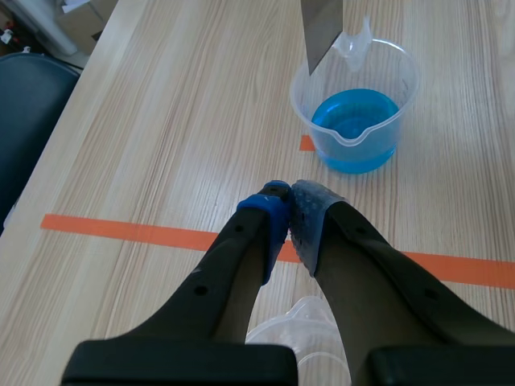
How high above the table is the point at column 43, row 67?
0.034 metres

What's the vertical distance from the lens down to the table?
0.275 metres

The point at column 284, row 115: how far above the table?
0.000 metres

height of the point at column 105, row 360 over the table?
0.232 metres

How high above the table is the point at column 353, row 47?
0.077 metres

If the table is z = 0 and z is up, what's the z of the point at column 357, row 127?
0.015 metres

